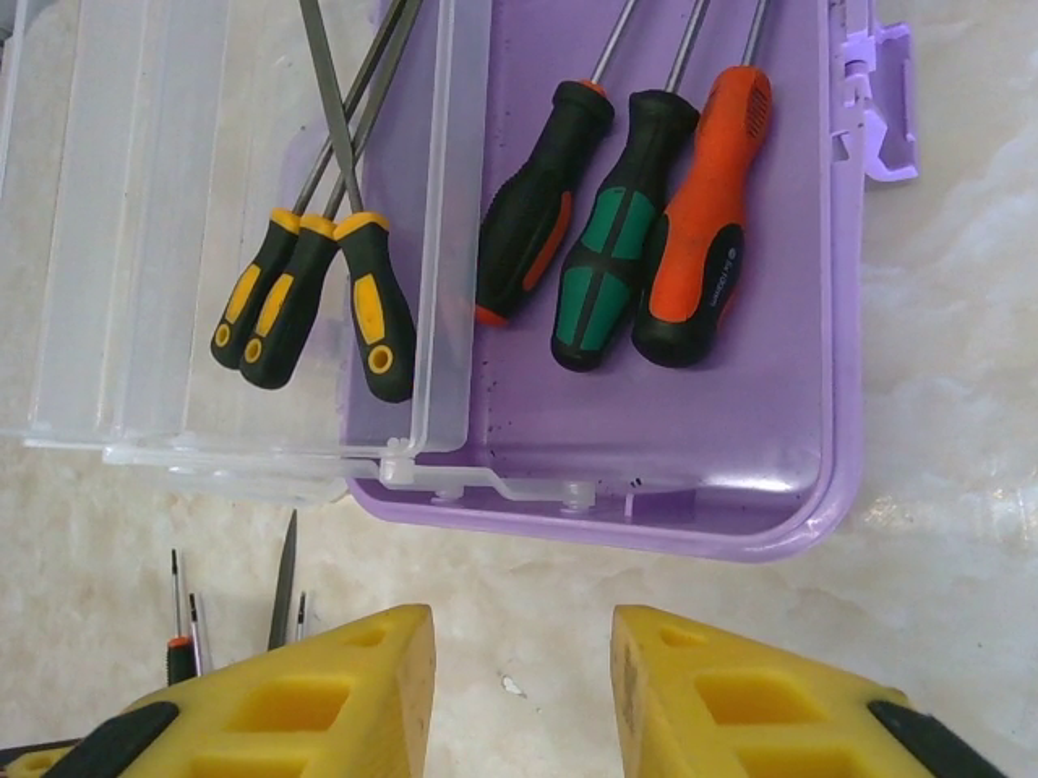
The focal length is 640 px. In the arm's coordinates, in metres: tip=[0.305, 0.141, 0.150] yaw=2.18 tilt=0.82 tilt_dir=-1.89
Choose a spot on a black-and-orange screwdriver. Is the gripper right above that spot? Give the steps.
Black-and-orange screwdriver: at (698, 243)
Going straight down, the gripper lands at: (751, 563)
Error right in the image ≈ -0.002 m
Error up in the image ≈ 0.100 m
Image right, in the arm's axes = (cos(yaw), sin(yaw)) = (cos(2.18), sin(2.18)) = (-0.572, 0.820)
Image up, in the arm's axes = (-sin(yaw), cos(yaw)) = (-0.820, -0.572)
Move = error right × image right + error up × image up = -0.002 × (-0.572, 0.820) + 0.100 × (-0.820, -0.572) = (-0.081, -0.059) m
New position = tip + move = (0.305, 0.141) + (-0.081, -0.059) = (0.224, 0.082) m
Distance to move = √((-0.081)² + (-0.059)²) = 0.100 m
Lined up (within 0.02 m)? 0.100 ≥ 0.02, so no
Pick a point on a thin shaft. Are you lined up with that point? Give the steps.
Thin shaft: at (675, 76)
Going straight down, the gripper lands at: (751, 563)
Error right in the image ≈ -0.010 m
Error up in the image ≈ 0.171 m
Image right, in the arm's axes = (cos(yaw), sin(yaw)) = (cos(2.18), sin(2.18)) = (-0.572, 0.820)
Image up, in the arm's axes = (-sin(yaw), cos(yaw)) = (-0.820, -0.572)
Move = error right × image right + error up × image up = -0.010 × (-0.572, 0.820) + 0.171 × (-0.820, -0.572) = (-0.135, -0.106) m
New position = tip + move = (0.305, 0.141) + (-0.135, -0.106) = (0.170, 0.035) m
Distance to move = √((-0.135)² + (-0.106)²) = 0.172 m
Lined up (within 0.02 m)? 0.172 ≥ 0.02, so no
